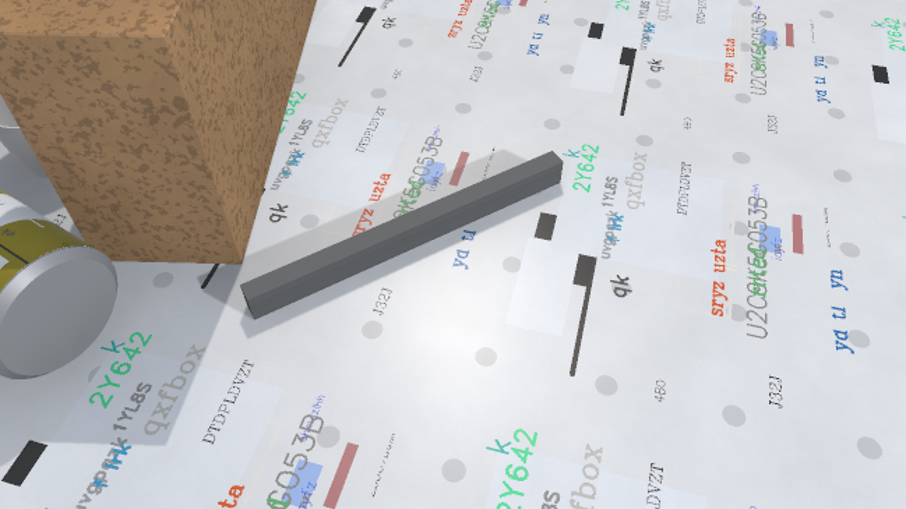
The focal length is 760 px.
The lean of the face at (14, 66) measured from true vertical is 0 deg.
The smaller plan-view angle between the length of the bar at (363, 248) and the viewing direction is 60 deg.
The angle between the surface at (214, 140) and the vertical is 0 deg.
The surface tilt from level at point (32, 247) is 17 deg.
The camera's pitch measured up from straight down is 38 deg.
